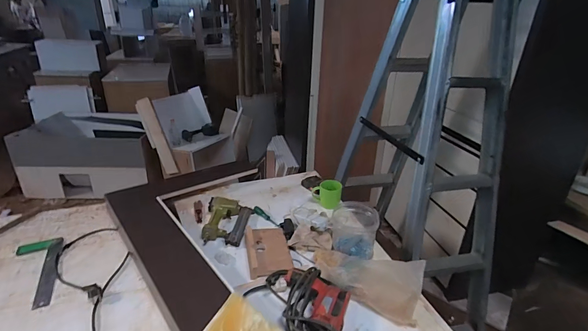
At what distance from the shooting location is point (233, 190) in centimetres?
148.6

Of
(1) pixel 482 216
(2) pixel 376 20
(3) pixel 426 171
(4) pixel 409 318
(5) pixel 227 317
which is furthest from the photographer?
(2) pixel 376 20

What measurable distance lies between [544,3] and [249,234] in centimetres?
146.4

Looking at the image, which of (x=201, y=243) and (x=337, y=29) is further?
(x=337, y=29)

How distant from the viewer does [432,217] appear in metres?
2.057

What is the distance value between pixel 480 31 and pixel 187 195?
1.478 metres

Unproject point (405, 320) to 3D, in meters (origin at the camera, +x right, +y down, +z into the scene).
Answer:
(0.287, 0.400, 0.824)

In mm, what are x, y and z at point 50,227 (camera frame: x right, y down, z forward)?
(-909, 230, 1194)

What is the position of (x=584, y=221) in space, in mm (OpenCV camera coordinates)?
(1670, 320, 1835)

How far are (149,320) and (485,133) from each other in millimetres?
1373

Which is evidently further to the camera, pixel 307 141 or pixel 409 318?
pixel 307 141

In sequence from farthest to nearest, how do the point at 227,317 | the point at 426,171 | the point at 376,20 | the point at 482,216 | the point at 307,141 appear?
the point at 307,141 > the point at 376,20 > the point at 482,216 > the point at 426,171 > the point at 227,317

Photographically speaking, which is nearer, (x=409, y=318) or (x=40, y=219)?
(x=409, y=318)

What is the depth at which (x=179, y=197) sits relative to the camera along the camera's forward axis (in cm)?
141.7

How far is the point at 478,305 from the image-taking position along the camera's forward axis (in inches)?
59.76

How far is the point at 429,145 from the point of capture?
117.1 centimetres

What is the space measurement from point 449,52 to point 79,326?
1.383m

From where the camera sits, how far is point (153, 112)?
268.5 centimetres

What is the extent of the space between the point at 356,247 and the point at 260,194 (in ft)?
1.772

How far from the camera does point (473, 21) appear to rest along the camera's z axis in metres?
1.420

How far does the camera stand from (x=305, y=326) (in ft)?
2.555

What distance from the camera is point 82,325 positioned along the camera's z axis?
0.823 meters

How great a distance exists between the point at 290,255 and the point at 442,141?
4.246 feet
